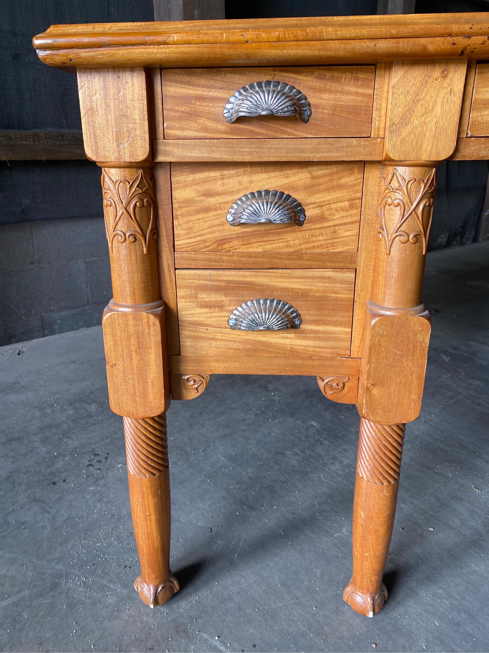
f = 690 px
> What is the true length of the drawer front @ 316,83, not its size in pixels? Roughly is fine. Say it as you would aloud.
Two hundred fifty-eight millimetres
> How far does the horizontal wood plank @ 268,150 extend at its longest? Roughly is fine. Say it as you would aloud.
Two hundred ninety millimetres
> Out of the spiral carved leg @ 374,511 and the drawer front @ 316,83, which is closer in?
The drawer front
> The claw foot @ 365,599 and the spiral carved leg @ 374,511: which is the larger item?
The spiral carved leg
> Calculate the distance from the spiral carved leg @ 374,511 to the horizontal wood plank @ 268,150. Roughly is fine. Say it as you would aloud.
Five hundred thirty-five millimetres
